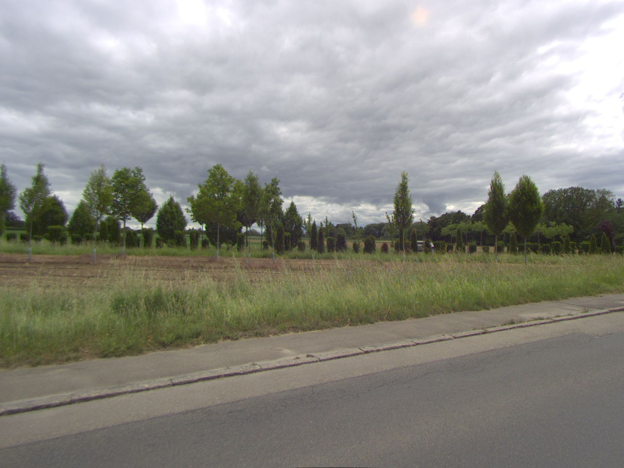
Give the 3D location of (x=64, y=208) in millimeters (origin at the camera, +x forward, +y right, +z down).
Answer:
(43863, -26884, -2631)

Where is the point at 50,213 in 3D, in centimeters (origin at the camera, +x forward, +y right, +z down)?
(4259, -2760, -201)

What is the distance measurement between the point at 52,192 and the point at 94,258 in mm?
4540

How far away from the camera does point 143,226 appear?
1416 inches

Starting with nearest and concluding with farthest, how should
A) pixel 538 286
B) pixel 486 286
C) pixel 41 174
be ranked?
pixel 486 286
pixel 538 286
pixel 41 174

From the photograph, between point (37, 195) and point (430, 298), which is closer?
point (430, 298)

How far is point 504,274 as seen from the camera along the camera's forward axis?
10.5 meters

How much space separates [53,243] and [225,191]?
19721mm

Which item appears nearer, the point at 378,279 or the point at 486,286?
the point at 486,286

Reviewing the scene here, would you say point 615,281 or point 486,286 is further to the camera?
point 615,281

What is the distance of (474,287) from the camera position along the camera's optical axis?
356 inches

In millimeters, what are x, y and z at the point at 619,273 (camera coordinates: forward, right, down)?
(12692, 10709, 1310)

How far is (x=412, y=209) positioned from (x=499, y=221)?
6032mm

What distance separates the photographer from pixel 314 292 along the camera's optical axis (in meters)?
7.60

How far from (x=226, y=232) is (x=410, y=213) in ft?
84.3

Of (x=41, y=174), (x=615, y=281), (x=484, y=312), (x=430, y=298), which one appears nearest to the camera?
(x=484, y=312)

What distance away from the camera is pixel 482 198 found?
22.3m

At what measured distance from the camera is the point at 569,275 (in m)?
11.0

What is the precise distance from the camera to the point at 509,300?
8.98 meters

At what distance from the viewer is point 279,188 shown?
905 inches

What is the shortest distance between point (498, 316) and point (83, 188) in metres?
20.9

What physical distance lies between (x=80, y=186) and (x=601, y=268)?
2345 cm

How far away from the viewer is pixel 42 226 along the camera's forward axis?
138 ft
